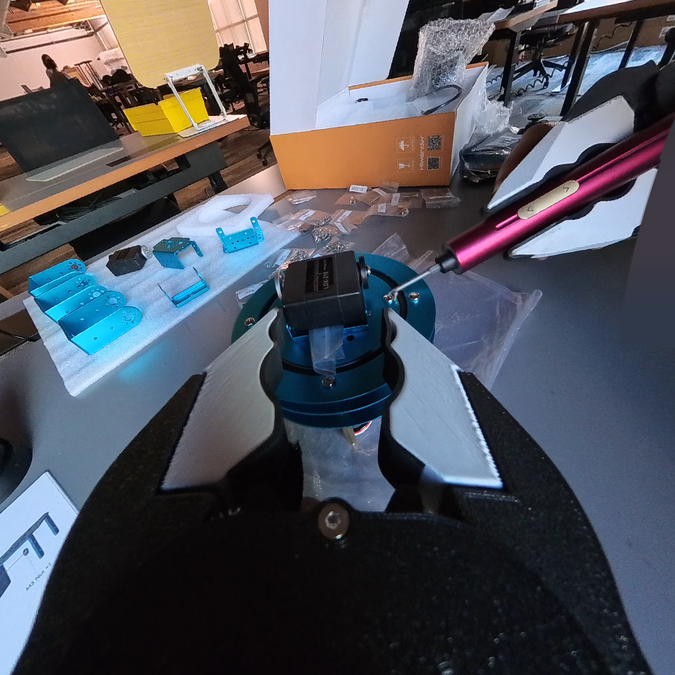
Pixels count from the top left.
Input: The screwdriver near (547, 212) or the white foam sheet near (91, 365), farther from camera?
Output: the white foam sheet
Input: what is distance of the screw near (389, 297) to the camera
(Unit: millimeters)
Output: around 163mm
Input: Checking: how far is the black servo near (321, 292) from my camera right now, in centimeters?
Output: around 14.0cm
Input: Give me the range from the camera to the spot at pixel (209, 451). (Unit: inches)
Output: around 2.7in
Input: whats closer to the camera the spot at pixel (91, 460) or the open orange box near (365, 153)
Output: the spot at pixel (91, 460)
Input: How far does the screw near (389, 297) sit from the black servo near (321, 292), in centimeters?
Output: around 4.4cm
